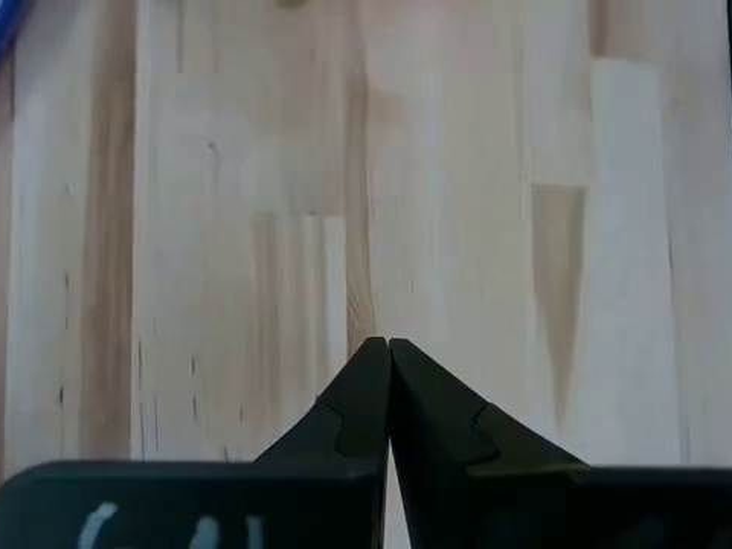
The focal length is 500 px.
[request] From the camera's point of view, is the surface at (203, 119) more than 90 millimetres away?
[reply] Yes.
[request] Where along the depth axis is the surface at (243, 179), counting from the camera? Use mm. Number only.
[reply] 207
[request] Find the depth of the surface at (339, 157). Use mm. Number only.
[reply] 219
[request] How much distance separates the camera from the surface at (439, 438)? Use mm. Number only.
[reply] 67
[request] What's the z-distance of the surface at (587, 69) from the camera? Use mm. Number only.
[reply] 259
